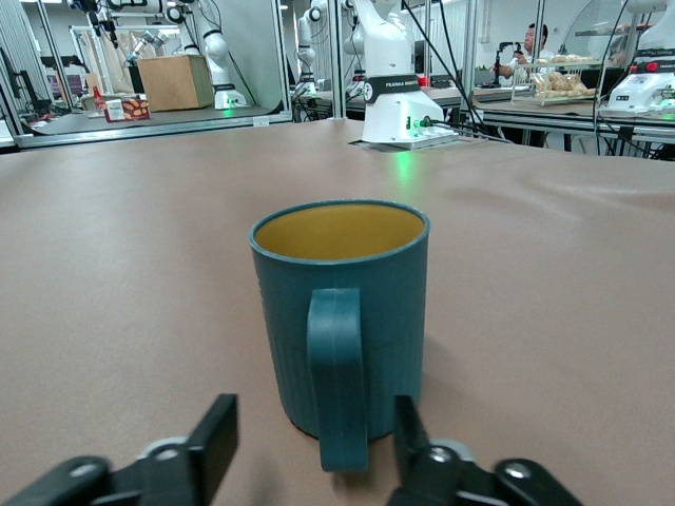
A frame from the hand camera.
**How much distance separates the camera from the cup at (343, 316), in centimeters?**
approximately 14.2 cm

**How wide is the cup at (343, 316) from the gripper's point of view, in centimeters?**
approximately 7.0 cm

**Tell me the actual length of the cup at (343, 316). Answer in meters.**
approximately 0.130 m

